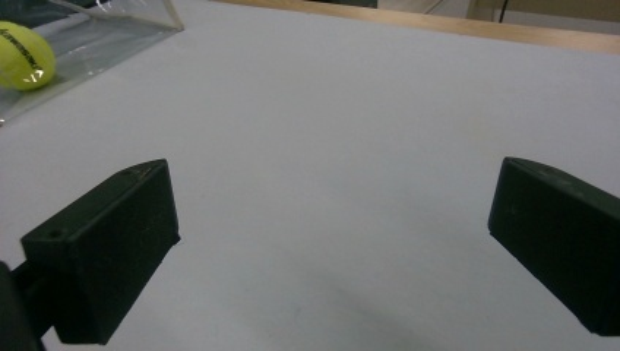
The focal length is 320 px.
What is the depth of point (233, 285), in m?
0.166
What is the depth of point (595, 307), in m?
0.063
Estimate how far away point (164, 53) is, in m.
0.393
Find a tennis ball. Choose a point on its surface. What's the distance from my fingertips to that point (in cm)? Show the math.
Where the fingertips would meet: pixel (334, 193), depth ≈ 11.2 cm
Tennis ball: pixel (22, 46), depth ≈ 31.9 cm
Ahead = object depth - fingertip depth = 31.9 - 11.2 = 20.7 cm
Right of the fingertips ≈ -29.8 cm
Down from the fingertips ≈ -13.7 cm
Straight-line distance = sqrt(ahead^2 + right^2 + down^2) = sqrt(20.7^2 + (-29.8)^2 + (-13.7)^2) = 38.8 cm
